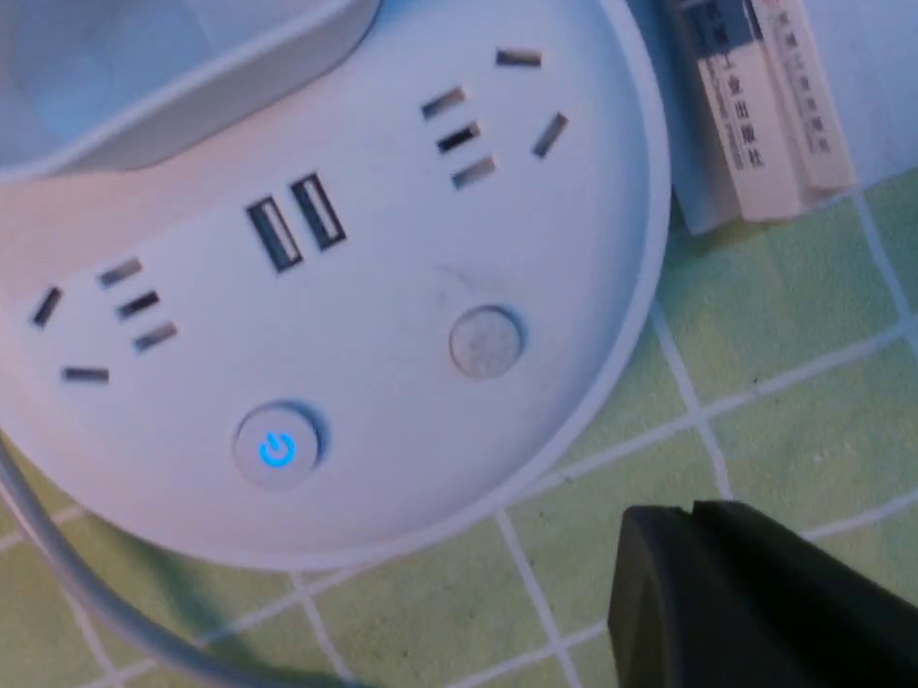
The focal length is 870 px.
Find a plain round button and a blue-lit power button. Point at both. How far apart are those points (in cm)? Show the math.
Plain round button: at (485, 340), depth ≈ 15.4 cm
Blue-lit power button: at (277, 447), depth ≈ 15.8 cm
Gap in the image plane ≈ 4.2 cm
Depth gap = 15.8 - 15.4 = 0.4 cm
Total distance = √(gap in the image plane² + depth gap²) = √(4.2² + 0.4²) = 4.2 cm
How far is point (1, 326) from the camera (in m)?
0.153
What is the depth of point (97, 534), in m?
0.193
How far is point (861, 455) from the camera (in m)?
0.197
